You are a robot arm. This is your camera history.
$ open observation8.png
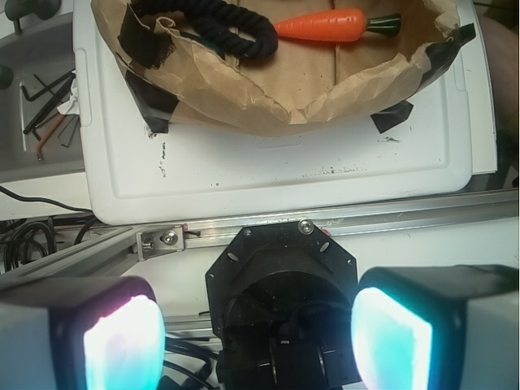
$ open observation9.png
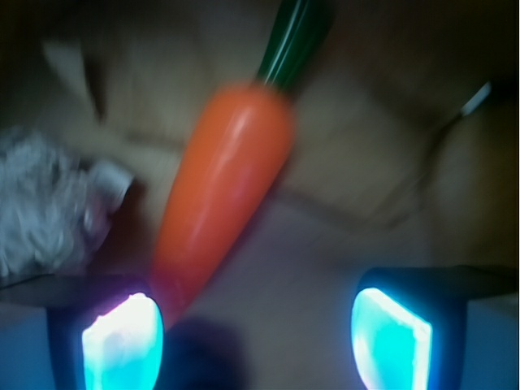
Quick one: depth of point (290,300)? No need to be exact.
11 cm
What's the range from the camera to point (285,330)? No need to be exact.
10 cm
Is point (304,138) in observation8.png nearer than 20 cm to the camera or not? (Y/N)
N
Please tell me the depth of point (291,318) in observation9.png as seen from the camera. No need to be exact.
10 cm
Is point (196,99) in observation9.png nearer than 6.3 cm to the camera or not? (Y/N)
N
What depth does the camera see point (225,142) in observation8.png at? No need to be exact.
25 cm
